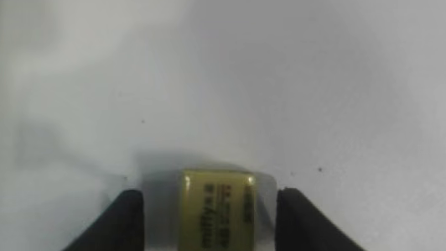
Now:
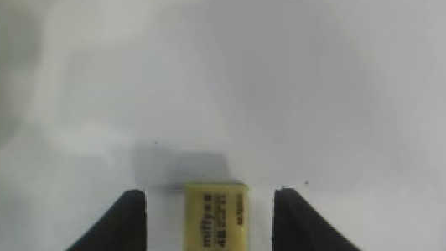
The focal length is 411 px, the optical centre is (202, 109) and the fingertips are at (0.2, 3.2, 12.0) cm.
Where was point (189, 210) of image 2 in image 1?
[186, 203]
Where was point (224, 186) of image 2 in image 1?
[228, 175]
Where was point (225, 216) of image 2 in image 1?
[230, 211]
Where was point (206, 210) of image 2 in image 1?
[207, 203]
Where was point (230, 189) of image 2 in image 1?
[237, 179]
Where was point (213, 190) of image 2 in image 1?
[215, 180]
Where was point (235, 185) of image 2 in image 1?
[241, 173]
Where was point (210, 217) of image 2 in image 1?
[212, 212]
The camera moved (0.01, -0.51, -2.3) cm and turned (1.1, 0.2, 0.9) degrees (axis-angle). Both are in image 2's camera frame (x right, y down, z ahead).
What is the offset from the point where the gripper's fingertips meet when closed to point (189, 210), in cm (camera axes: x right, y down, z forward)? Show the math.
Match in image 1: (186, 203)
Lens distortion: small
Corrected for the turn = (186, 203) rotated by (-1.1, -0.2, -0.9) degrees = (186, 212)
Parallax in x = 186 - 189 = -3 px, too small to triangulate
Depth ≈ 13.8 cm
Right of the camera = (x - centre x) · depth / focal length = (189 - 202) · 13.8 / 411 = -0.4 cm
Down from the camera = (y - centre y) · depth / focal length = (210 - 109) · 13.8 / 411 = 3.4 cm
From the fingertips = (right, down, depth) - fingertips = (-0.4, 3.4, 13.8) - (0.2, 3.2, 12.0) = (-0.6, 0.2, 1.8) cm
Between the fingers? no
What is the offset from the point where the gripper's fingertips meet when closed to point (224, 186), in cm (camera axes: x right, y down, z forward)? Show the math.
Match in image 1: (228, 175)
Lens distortion: small
Corrected for the turn = (228, 175) rotated by (-1.1, -0.2, -0.9) degrees = (228, 183)
Parallax in x = 228 - 224 = 4 px, too small to triangulate
Depth ≈ 13.8 cm
Right of the camera = (x - centre x) · depth / focal length = (224 - 202) · 13.8 / 411 = 0.7 cm
Down from the camera = (y - centre y) · depth / focal length = (186 - 109) · 13.8 / 411 = 2.6 cm
From the fingertips = (right, down, depth) - fingertips = (0.7, 2.6, 13.8) - (0.2, 3.2, 12.0) = (0.5, -0.6, 1.8) cm
Between the fingers? no
